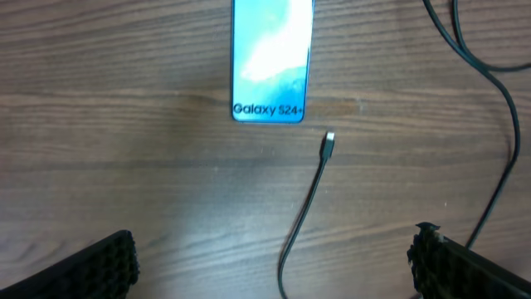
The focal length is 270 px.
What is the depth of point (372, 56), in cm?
27.7
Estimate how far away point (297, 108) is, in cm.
27.5
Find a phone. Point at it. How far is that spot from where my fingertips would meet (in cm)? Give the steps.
Where the fingertips would meet: pixel (263, 245), depth ≈ 9.5 cm
Phone: pixel (271, 22), depth ≈ 25.1 cm
Ahead = object depth - fingertip depth = 25.1 - 9.5 = 15.6 cm
Right of the fingertips ≈ 0.6 cm
Down from the fingertips ≈ -15.3 cm
Straight-line distance = √(ahead² + right² + down²) = √(15.6² + 0.6² + (-15.3)²) = 21.9 cm
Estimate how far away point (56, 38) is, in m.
0.24
